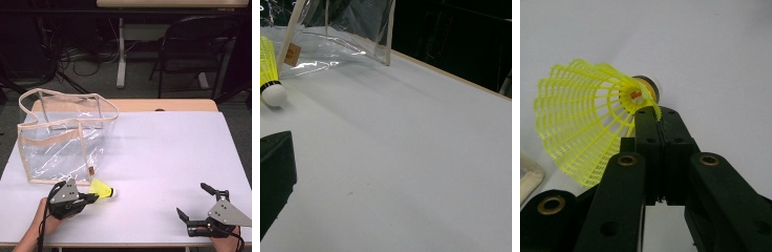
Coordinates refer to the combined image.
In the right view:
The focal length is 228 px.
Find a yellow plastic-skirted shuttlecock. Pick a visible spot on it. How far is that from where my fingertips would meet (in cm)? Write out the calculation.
Where the fingertips would meet: pixel (660, 139), depth ≈ 11.2 cm
Yellow plastic-skirted shuttlecock: pixel (585, 119), depth ≈ 14.5 cm
Ahead = object depth - fingertip depth = 14.5 - 11.2 = 3.3 cm
Right of the fingertips ≈ -4.4 cm
Down from the fingertips ≈ -1.1 cm
Distance = √(ahead² + right² + down²) = √(3.3² + (-4.4)² + (-1.1)²) = 5.6 cm
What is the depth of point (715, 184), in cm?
6.2
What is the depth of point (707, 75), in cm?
18.6
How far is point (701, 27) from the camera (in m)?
0.230
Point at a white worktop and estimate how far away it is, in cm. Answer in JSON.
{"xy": [757, 79], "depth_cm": 18.1}
